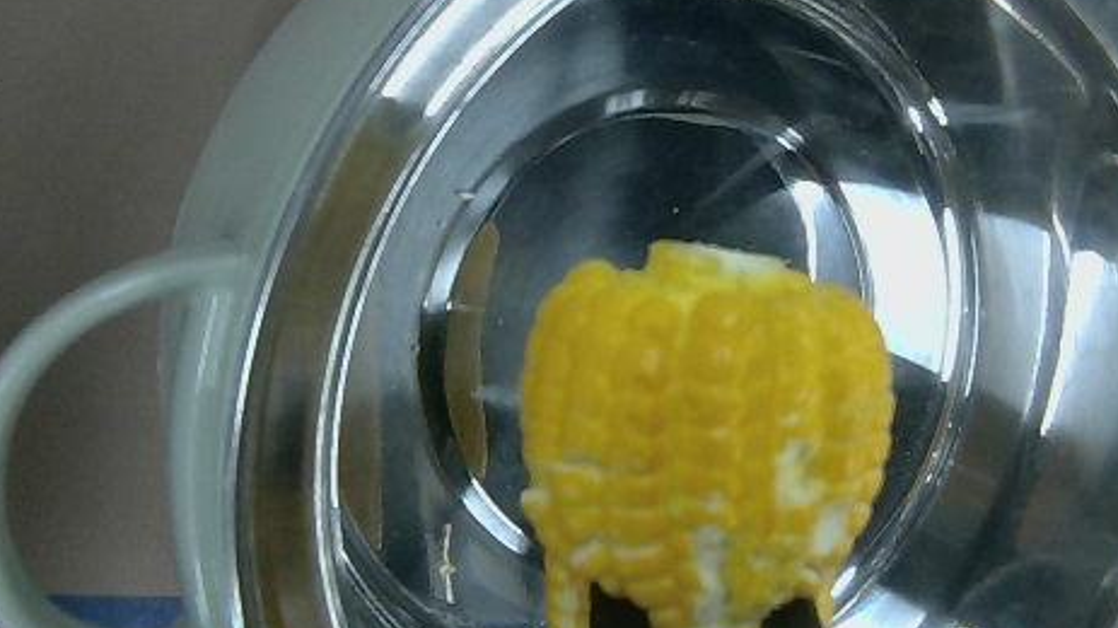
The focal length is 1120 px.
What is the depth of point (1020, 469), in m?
0.307
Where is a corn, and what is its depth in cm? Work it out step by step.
Pixel: (706, 390)
Endpoints: (534, 525), (857, 531)
Size in the image = √((857 - 534)² + (531 - 525)²) = 323 px
True size ≈ 4.4 cm
Depth = focal length · true size / size in the image = 1120 · 4.4 / 323 = 15.3 cm
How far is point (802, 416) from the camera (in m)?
0.146
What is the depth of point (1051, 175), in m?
0.288
